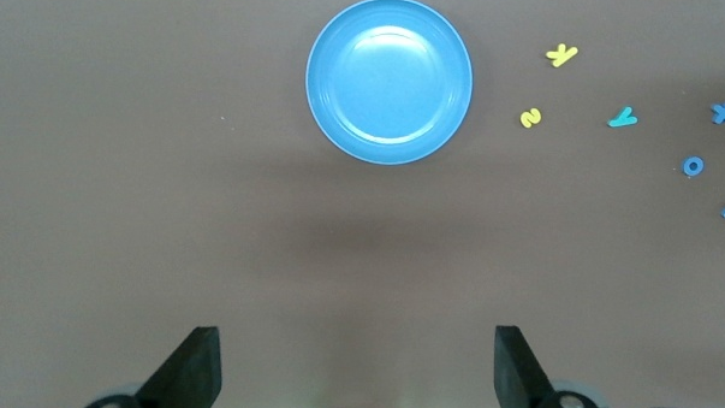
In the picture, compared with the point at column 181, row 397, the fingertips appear higher.
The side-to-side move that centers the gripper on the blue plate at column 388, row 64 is 1.0 centimetres to the right.
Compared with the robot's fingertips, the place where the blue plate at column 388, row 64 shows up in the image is higher.
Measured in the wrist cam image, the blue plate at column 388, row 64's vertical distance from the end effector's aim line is 14.3 centimetres up.
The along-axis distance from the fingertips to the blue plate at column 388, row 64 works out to 41.5 centimetres.
